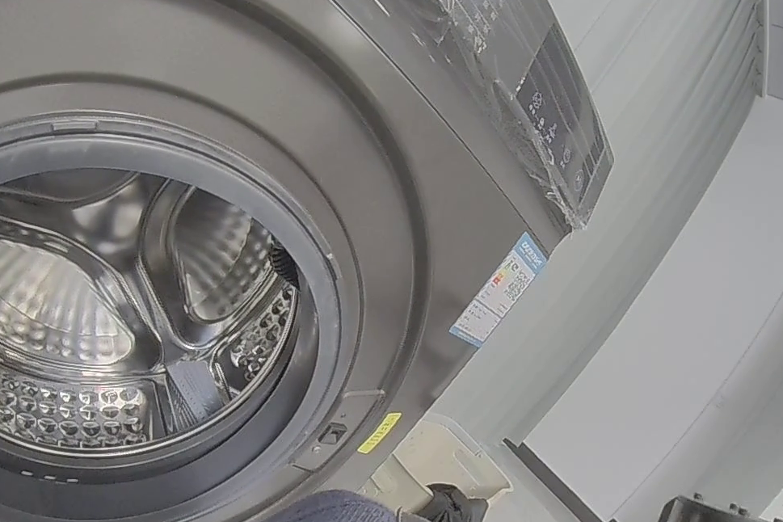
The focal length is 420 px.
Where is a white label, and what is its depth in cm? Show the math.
Pixel: (511, 276)
Endpoints: (464, 339), (536, 246)
Size in pixels = √((536 - 464)² + (339 - 246)²) = 118 px
True size ≈ 11.0 cm
Depth = focal length × true size / size in pixels = 420 × 11.0 / 118 = 39.2 cm
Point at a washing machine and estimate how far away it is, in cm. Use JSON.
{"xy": [178, 121], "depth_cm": 17.7}
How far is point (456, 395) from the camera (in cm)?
164.7
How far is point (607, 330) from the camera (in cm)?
217.1
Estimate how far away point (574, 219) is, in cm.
36.0
